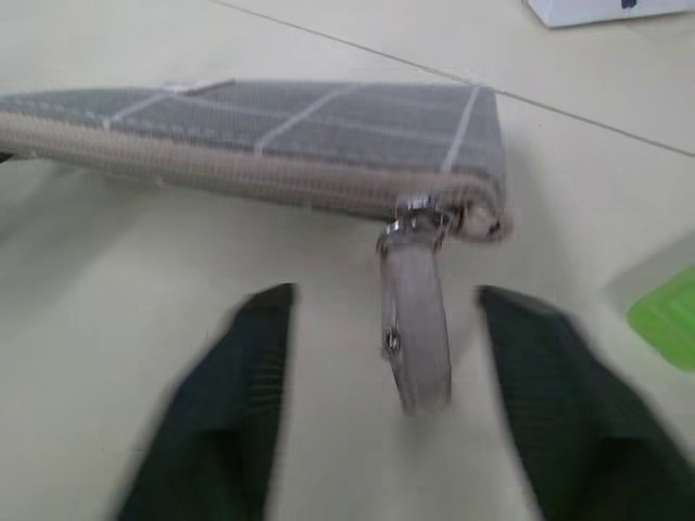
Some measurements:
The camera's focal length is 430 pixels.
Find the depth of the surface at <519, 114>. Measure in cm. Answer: about 22.5 cm
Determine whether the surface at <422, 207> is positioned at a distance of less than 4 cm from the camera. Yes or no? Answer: no
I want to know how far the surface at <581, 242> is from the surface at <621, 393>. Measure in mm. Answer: about 131 mm
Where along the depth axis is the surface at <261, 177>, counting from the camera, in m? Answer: about 0.097 m
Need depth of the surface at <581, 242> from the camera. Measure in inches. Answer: about 7.0 in
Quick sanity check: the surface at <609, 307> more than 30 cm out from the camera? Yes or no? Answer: no
